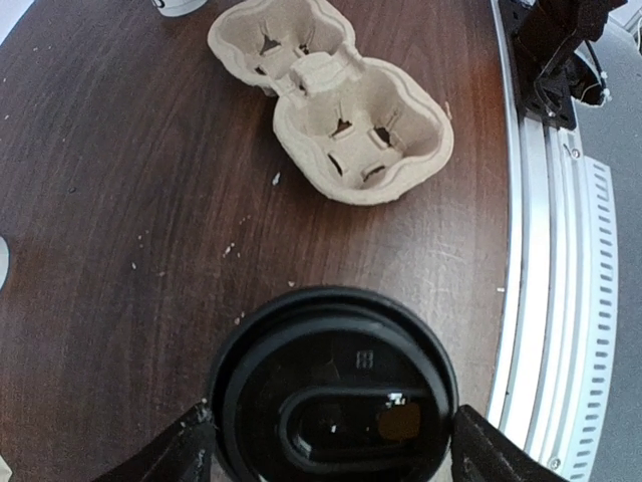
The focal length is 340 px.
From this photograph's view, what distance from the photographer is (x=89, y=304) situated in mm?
213

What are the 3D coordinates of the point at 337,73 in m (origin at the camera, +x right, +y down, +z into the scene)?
(0.005, -0.124, 0.214)

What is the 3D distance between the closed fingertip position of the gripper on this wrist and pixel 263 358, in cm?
3.0

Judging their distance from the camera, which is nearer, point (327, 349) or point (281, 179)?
point (327, 349)

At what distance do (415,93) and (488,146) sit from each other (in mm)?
88

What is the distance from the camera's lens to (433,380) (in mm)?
97

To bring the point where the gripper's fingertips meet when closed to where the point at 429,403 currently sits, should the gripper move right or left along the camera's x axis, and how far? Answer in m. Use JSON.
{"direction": "right", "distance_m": 0.030}

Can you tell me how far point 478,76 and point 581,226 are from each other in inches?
6.60

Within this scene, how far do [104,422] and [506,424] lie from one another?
30.1cm

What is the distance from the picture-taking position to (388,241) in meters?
0.233

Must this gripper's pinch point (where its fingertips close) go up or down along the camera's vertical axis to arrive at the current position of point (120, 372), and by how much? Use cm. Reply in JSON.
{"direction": "down", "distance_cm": 3.5}

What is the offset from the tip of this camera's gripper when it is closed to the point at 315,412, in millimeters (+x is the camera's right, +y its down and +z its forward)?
(-6, -4, 2)

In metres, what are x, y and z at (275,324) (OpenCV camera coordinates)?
(-0.017, 0.024, 0.105)

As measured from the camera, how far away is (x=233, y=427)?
0.093 m

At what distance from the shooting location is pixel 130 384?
203 mm

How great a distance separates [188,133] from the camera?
246mm

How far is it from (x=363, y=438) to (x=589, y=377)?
0.242 meters

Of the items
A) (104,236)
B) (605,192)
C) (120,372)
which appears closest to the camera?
(120,372)

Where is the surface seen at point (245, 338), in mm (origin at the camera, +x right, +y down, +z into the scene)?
(-28, 29, 106)

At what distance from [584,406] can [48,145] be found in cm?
54.4

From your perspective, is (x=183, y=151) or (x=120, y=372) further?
(x=183, y=151)

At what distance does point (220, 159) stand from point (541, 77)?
0.311m

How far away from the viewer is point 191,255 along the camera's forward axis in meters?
0.225

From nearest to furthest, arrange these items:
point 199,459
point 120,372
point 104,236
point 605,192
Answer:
point 199,459
point 120,372
point 104,236
point 605,192

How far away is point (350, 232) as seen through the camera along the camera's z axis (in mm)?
233

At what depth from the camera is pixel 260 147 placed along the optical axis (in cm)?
24.5

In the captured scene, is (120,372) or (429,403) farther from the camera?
(120,372)
